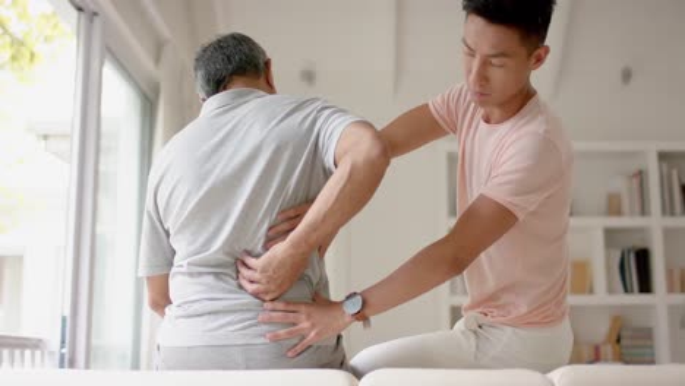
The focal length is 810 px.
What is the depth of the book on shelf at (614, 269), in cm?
496.5
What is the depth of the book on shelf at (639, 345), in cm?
488.3
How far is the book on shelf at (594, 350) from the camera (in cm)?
484.4
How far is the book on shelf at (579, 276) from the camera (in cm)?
498.8
